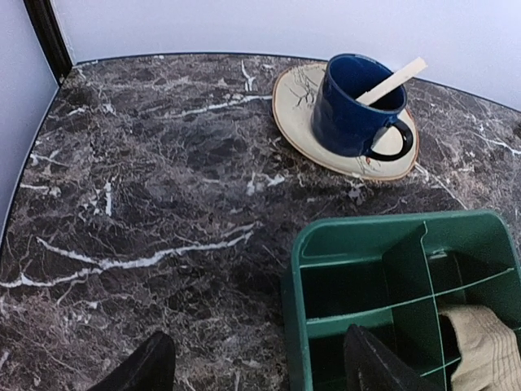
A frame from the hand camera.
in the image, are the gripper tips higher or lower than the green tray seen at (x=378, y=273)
In the image, the gripper tips appear lower than the green tray seen at (x=378, y=273).
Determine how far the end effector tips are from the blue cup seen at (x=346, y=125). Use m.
I estimate 0.224 m.
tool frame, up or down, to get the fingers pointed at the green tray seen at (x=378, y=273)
Move down.
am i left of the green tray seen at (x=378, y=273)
yes
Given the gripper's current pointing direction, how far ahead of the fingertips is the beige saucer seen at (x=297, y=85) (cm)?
I'd say 31.6 cm.
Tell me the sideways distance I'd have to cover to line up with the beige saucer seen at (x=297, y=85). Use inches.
About 2.2 in right.
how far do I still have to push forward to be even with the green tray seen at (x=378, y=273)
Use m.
About 0.138 m.
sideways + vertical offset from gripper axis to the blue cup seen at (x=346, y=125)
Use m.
Move the gripper 0.088 m right and 0.043 m up.
